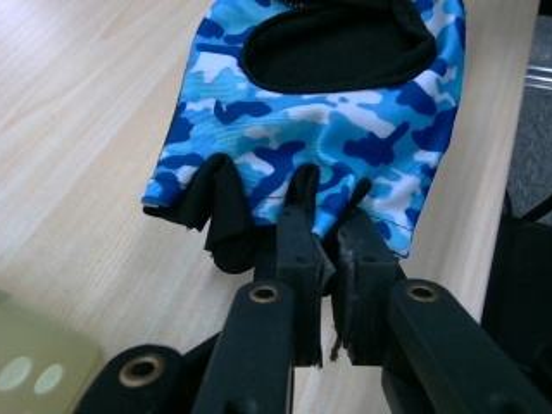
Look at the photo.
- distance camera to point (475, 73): 0.193 m
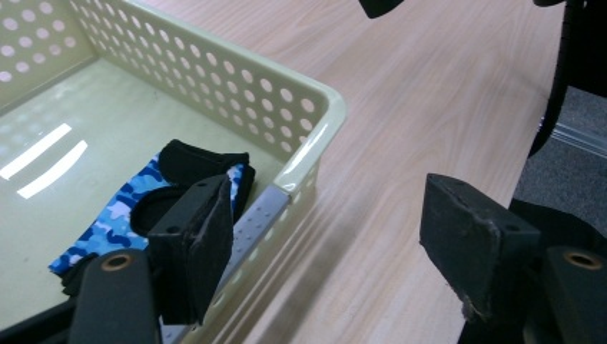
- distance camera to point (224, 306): 0.180 m
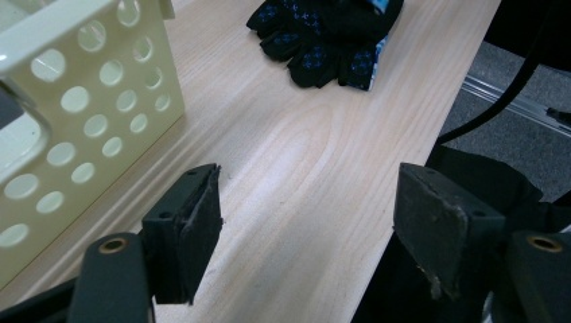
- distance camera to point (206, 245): 0.081 m
